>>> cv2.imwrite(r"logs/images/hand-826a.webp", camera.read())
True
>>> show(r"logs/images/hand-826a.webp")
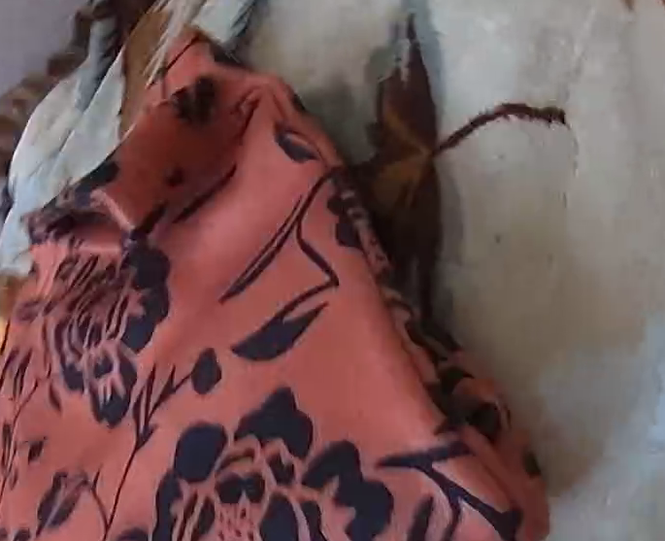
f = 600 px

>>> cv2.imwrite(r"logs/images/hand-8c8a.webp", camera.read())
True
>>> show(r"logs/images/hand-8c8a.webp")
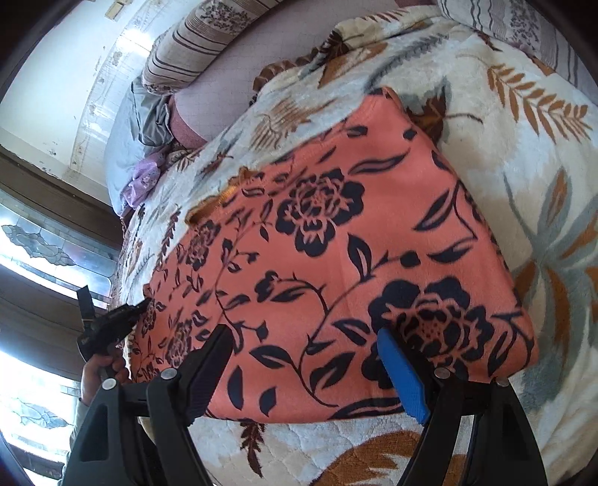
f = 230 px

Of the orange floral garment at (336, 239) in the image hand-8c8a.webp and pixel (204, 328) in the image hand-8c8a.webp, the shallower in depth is the orange floral garment at (336, 239) in the image hand-8c8a.webp.
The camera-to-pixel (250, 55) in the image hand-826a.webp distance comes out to 251 millimetres.
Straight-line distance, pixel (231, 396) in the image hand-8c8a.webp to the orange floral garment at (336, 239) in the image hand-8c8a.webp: 137 millimetres.
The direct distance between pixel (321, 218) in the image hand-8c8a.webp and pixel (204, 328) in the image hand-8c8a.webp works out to 145 millimetres.
